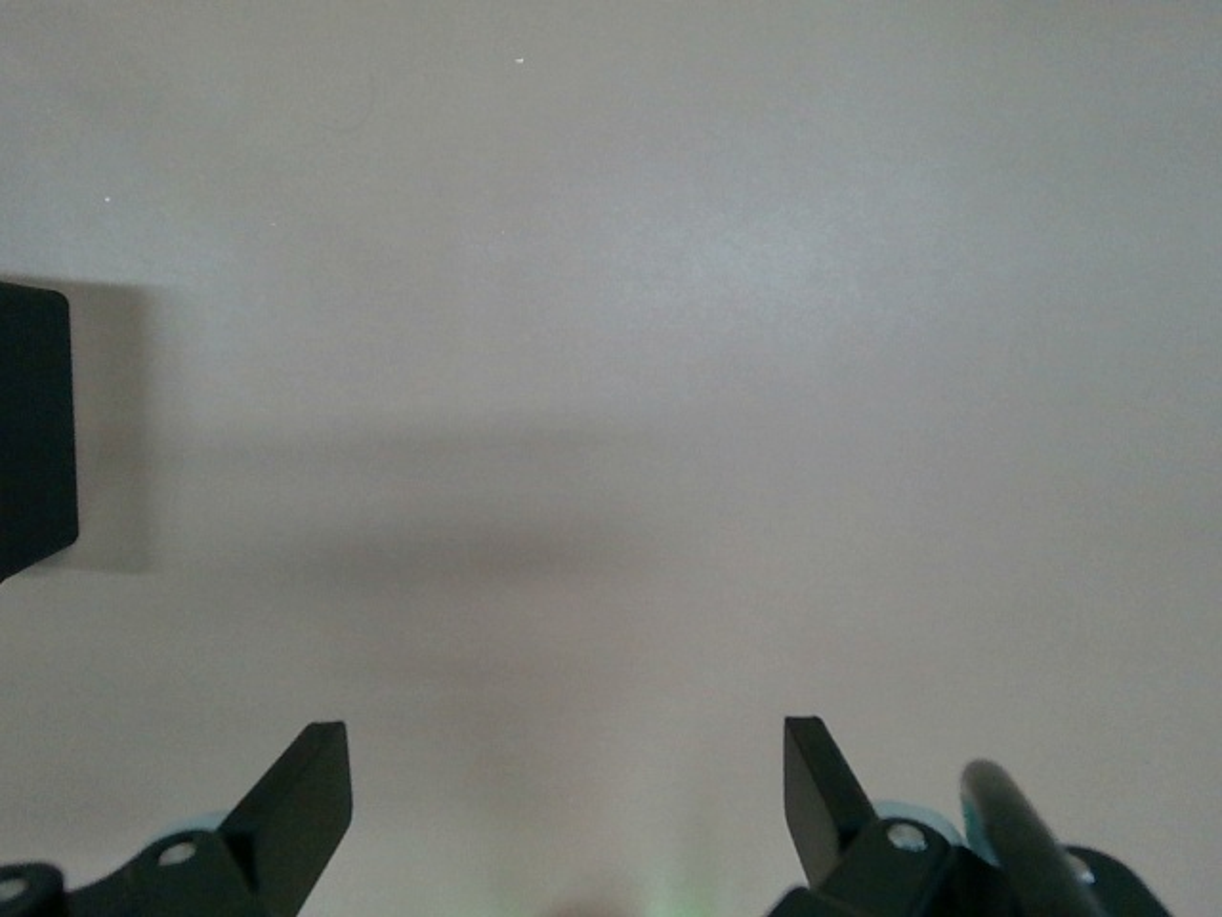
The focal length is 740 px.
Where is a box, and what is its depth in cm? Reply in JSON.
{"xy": [37, 430], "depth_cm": 58.3}
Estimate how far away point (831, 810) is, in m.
0.116
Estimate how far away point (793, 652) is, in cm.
66.2
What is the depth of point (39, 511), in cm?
59.2
